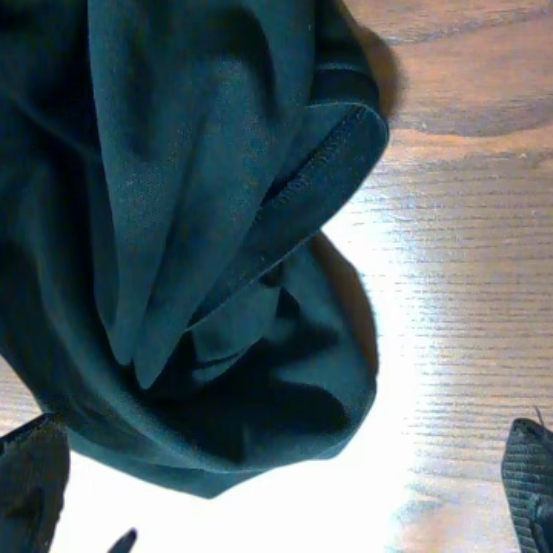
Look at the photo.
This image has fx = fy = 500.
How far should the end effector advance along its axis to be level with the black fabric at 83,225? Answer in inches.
Ignoring sideways offset, the black fabric at 83,225 is ahead of the fingertips along the tool axis by 4.2 in.
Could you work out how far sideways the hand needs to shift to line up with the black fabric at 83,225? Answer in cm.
Measured left/right from the fingertips, the black fabric at 83,225 sits 7.7 cm left.
